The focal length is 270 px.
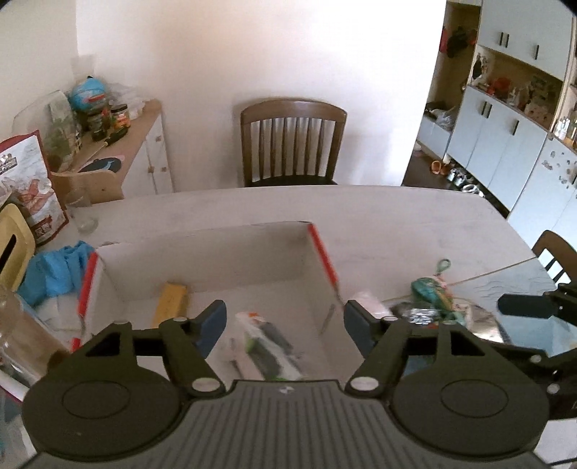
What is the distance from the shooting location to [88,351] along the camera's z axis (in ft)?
0.209

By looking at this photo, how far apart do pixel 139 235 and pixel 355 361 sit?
0.407 meters

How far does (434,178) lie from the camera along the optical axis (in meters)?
2.294

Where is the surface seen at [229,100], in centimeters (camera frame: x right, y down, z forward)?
(-22.7, -57.3, 98.3)

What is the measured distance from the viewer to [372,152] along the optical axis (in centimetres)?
131.5

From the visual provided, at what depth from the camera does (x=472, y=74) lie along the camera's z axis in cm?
171.7

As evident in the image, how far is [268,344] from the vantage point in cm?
26.6

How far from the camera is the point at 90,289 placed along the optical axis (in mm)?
237

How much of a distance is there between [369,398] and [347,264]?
38.3 cm

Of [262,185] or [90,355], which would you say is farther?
[262,185]

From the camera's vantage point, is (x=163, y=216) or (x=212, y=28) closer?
(x=163, y=216)

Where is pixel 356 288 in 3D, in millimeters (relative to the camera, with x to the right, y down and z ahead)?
(107, 72, 395)

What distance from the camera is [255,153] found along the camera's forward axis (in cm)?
109.6

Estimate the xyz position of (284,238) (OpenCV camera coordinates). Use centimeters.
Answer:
(-0.1, -0.2, 33.4)

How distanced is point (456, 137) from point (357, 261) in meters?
2.551

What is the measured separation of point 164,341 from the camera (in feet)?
0.270

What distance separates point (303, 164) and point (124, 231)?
35.79 inches

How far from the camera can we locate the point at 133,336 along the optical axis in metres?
0.085

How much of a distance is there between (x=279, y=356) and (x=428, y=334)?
8.22 inches

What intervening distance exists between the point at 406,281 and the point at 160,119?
1.006m

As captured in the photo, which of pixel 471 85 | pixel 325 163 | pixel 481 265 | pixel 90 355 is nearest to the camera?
pixel 90 355

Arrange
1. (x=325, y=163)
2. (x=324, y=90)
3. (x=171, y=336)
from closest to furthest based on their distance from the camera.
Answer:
1. (x=171, y=336)
2. (x=324, y=90)
3. (x=325, y=163)

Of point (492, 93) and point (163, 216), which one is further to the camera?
point (492, 93)
